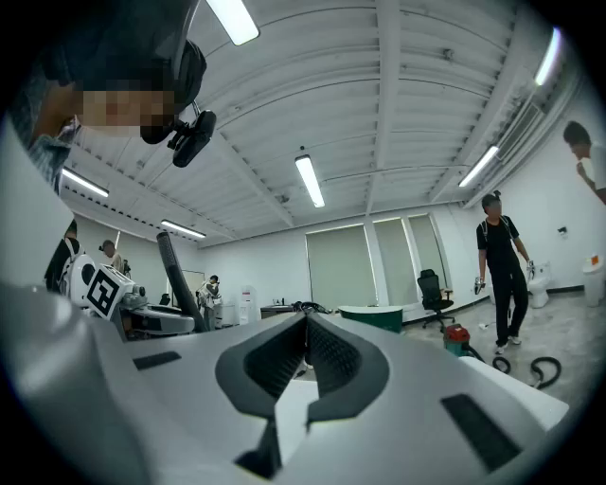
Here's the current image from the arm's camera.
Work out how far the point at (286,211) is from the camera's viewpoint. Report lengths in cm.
326
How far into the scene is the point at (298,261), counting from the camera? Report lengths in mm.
3619
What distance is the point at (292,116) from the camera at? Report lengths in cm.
133
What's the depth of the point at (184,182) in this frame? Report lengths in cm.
192
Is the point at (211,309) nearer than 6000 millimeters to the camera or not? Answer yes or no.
yes
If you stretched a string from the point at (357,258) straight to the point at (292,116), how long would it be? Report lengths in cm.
312
